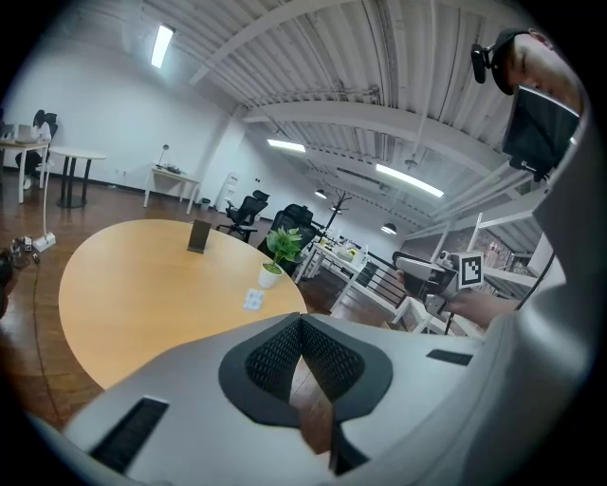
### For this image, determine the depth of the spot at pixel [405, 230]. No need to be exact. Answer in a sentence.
The distance from the camera to the spot at pixel [405, 230] is 476cm.

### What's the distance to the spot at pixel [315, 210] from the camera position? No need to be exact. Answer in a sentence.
The depth of the spot at pixel [315, 210] is 576cm.

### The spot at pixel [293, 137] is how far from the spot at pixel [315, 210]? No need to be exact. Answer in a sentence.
Between the spot at pixel [315, 210] and the spot at pixel [293, 137], the distance is 285cm.

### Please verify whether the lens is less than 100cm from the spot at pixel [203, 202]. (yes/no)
no

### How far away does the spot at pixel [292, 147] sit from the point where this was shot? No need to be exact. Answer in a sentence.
From where the picture was taken, the spot at pixel [292, 147] is about 306cm away.

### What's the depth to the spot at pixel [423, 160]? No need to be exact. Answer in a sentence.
The z-distance from the camera to the spot at pixel [423, 160] is 200cm.

